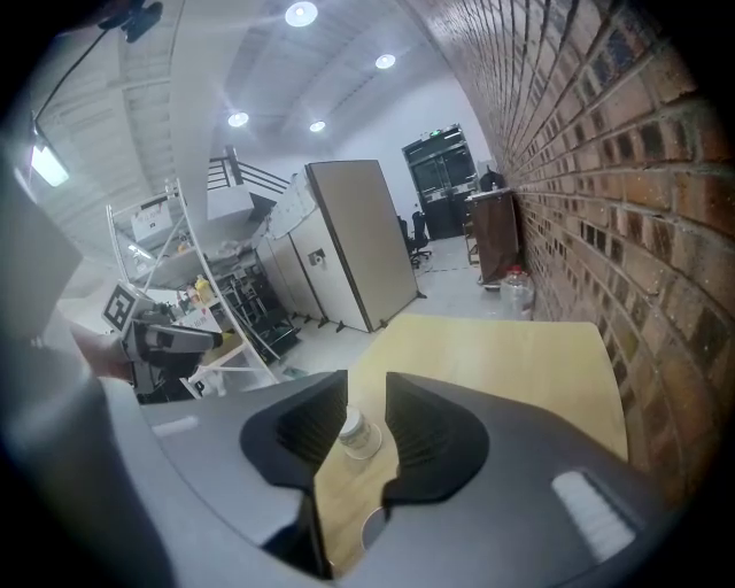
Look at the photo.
Between the point at <418, 227> and the point at <377, 233>, which is at greater depth? -> point at <418, 227>
Tell me the distance from the camera to the point at <291, 257>. In feet, please. -> 7.8
How much greater is the camera distance to the point at <229, 270> than to the point at <306, 198> in feet? -> 6.3
